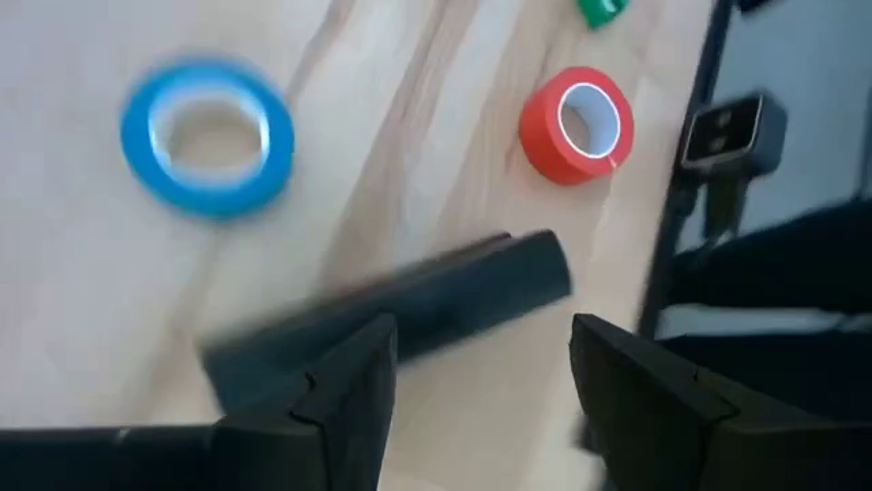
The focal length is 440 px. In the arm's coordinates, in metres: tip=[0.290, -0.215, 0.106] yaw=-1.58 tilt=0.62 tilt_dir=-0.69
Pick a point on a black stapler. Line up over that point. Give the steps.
Black stapler: pixel (408, 307)
Spot straight below the gripper: (368, 316)
Error right in the picture ≈ 0.005 m
Error up in the picture ≈ 0.004 m
Picture right, in the arm's axes = (cos(yaw), sin(yaw)) = (cos(-1.58), sin(-1.58)) = (-0.009, -1.000)
Picture up, in the arm's axes = (-sin(yaw), cos(yaw)) = (1.000, -0.009)
Move = error right × picture right + error up × picture up = 0.005 × (-0.009, -1.000) + 0.004 × (1.000, -0.009) = (0.004, -0.005) m
Goal = tip + move = (0.290, -0.215) + (0.004, -0.005) = (0.294, -0.220) m
Length of the move = √(0.004² + (-0.005)²) = 0.006 m
Lined up before moving (within 0.02 m)? 0.006 < 0.02, so yes
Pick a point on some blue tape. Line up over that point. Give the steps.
Blue tape: pixel (206, 134)
Spot straight below the gripper: (368, 316)
Error right in the picture ≈ -0.073 m
Error up in the picture ≈ 0.079 m
Picture right, in the arm's axes = (cos(yaw), sin(yaw)) = (cos(-1.58), sin(-1.58)) = (-0.009, -1.000)
Picture up, in the arm's axes = (-sin(yaw), cos(yaw)) = (1.000, -0.009)
Move = error right × picture right + error up × picture up = -0.073 × (-0.009, -1.000) + 0.079 × (1.000, -0.009) = (0.080, 0.072) m
Goal = tip + move = (0.290, -0.215) + (0.080, 0.072) = (0.370, -0.143) m
Length of the move = √(0.080² + 0.072²) = 0.108 m
Lined up before moving (within 0.02 m)? 0.108 ≥ 0.02, so no
